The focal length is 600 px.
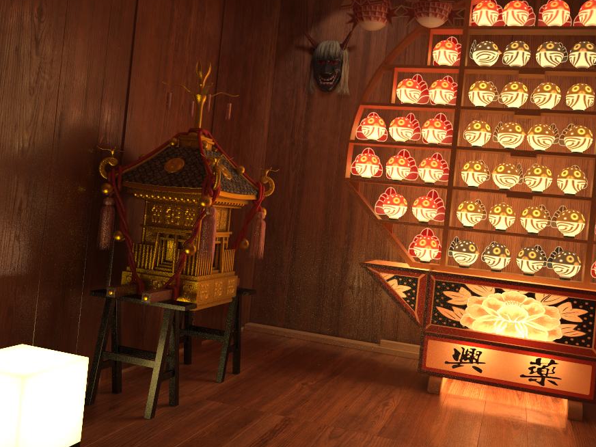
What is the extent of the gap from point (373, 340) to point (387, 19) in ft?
6.76

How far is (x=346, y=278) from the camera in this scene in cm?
411

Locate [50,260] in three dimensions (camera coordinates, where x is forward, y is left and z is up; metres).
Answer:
(2.47, 0.99, -0.15)

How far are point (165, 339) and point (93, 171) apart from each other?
0.80 metres

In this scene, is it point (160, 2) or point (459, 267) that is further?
point (459, 267)

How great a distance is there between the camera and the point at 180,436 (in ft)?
7.46

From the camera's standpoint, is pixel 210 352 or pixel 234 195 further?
pixel 210 352

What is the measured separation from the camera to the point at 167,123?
3.13m

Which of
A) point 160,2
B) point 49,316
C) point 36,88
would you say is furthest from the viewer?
point 160,2

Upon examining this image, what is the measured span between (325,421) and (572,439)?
1.08m

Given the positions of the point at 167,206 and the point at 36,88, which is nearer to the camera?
the point at 36,88

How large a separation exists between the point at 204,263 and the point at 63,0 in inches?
45.9

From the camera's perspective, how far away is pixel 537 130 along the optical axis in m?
3.11

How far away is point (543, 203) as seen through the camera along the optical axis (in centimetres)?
368

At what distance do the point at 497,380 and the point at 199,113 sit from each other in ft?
6.50

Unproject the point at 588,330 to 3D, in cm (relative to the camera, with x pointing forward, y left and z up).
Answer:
(291, -142, -52)

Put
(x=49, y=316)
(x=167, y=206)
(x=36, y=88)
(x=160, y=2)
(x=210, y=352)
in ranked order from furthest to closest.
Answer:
(x=210, y=352)
(x=160, y=2)
(x=167, y=206)
(x=49, y=316)
(x=36, y=88)

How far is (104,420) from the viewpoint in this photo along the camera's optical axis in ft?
7.76

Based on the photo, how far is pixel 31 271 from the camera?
2387 mm

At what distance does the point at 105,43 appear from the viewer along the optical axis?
263cm

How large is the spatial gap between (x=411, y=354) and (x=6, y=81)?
2.76m

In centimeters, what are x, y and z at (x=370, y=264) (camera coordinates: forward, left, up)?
(329, -40, -22)

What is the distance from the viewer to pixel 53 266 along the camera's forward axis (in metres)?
2.49
